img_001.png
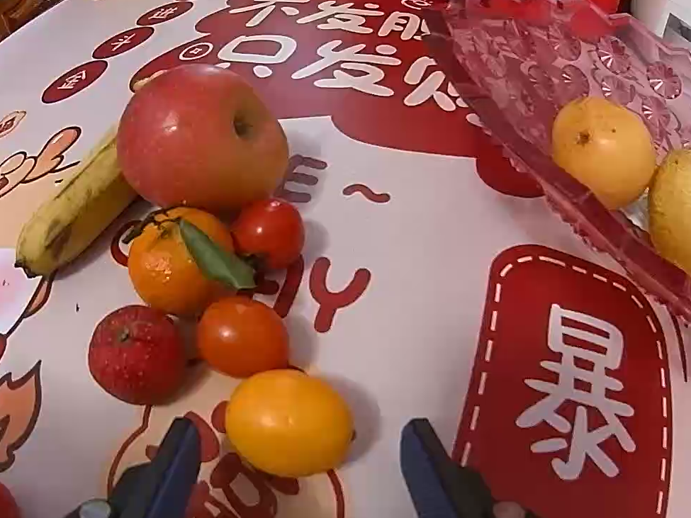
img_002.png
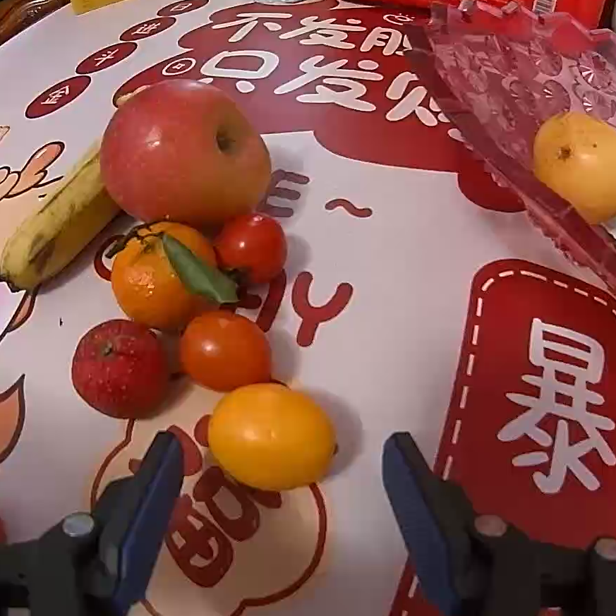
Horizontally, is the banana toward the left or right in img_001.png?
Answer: Left
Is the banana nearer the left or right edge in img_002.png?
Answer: Left
